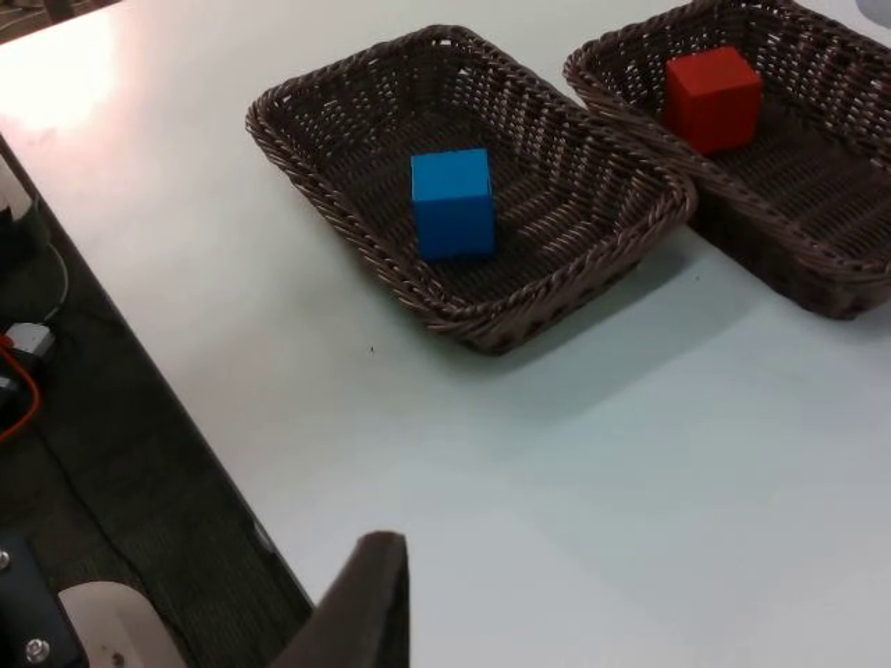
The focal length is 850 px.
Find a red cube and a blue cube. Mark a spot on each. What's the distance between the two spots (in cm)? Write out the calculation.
Red cube: pixel (713, 98), depth ≈ 57.1 cm
Blue cube: pixel (453, 205), depth ≈ 52.8 cm
Offset in the image plane ≈ 19.1 cm
Depth offset = 57.1 - 52.8 = 4.3 cm
Distance = √(offset in the image plane² + depth offset²) = √(19.1² + 4.3²) = 19.6 cm
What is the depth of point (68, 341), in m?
1.622
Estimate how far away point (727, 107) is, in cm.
58.0
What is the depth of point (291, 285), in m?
0.572
